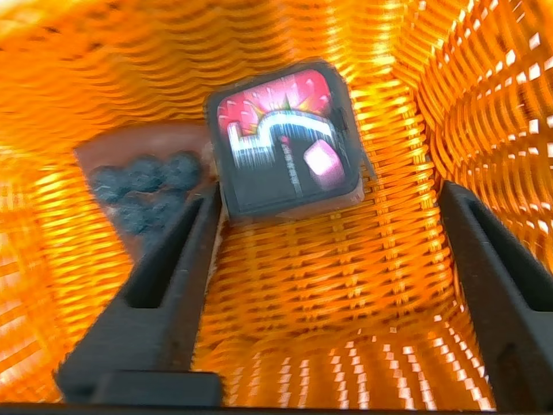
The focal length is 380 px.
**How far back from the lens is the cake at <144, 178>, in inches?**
6.9 inches

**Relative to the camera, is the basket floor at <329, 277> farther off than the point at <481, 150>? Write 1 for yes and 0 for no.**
1

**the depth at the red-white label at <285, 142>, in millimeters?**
135 millimeters

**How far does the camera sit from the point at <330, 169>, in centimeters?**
13.1 centimeters

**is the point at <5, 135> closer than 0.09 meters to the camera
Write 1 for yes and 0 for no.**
0

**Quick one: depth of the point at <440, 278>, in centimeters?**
18.0 centimeters

